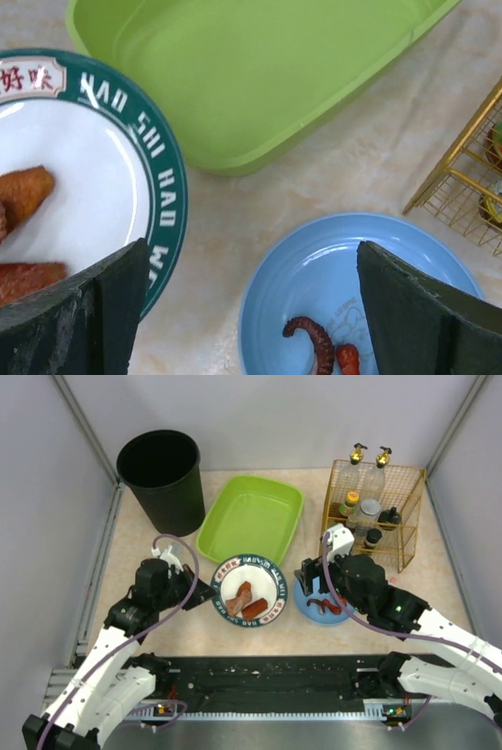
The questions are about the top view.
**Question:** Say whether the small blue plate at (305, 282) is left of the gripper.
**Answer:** no

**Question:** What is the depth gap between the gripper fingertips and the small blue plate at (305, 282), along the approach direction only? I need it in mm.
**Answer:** 86 mm

